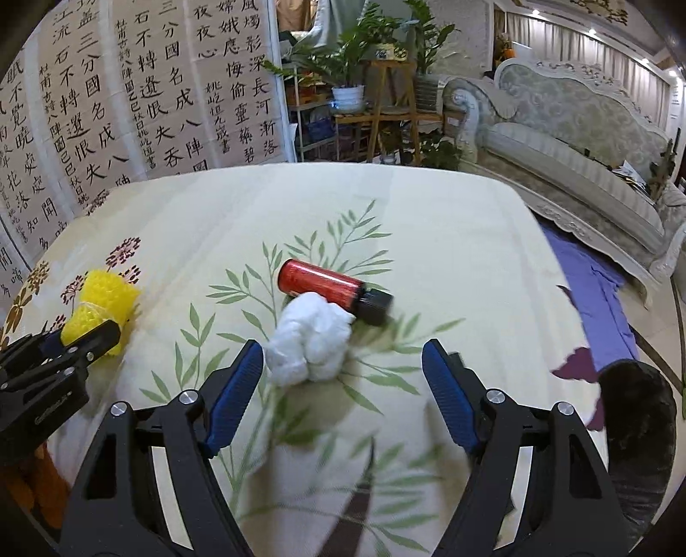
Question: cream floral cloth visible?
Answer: Yes.

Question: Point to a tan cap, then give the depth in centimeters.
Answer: There isn't a tan cap in this view.

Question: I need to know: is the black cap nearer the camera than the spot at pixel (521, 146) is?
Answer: Yes.

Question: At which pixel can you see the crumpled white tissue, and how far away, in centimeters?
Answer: (311, 343), 11.3 centimeters

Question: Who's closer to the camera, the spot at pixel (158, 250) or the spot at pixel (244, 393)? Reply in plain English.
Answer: The spot at pixel (158, 250) and the spot at pixel (244, 393) differ in depth, and the closer of them is the spot at pixel (244, 393).

